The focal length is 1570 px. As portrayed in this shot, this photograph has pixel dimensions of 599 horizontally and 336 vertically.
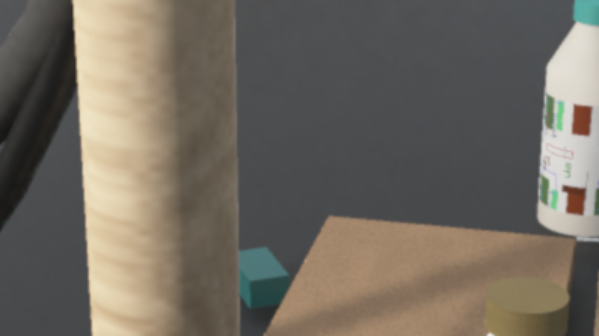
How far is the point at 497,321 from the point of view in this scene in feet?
1.881

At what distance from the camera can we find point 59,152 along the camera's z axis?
3.870 ft

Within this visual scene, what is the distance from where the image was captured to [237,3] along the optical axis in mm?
1565

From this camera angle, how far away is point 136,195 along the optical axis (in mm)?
280

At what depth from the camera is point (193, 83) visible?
274 millimetres
